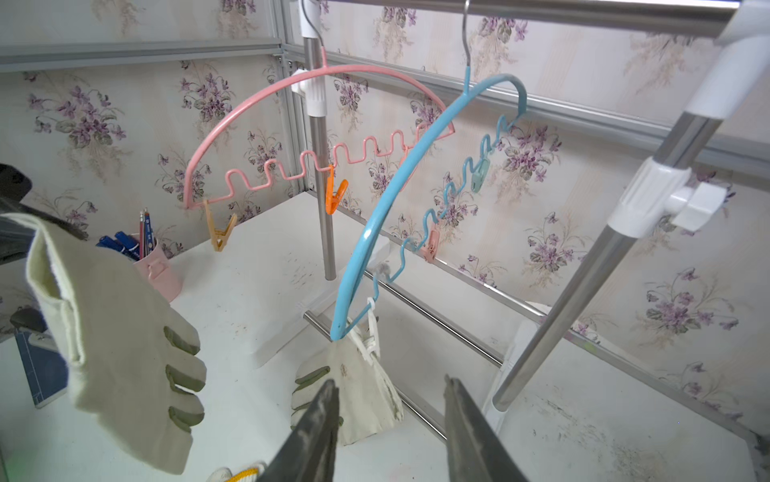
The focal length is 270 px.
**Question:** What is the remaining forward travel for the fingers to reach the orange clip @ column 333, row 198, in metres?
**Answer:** Looks like 0.357 metres.

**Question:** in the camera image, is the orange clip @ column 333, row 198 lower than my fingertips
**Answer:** No.

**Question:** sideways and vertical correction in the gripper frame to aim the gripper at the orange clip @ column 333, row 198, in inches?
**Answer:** You'd move 3.6 inches to the left and 2.1 inches down.

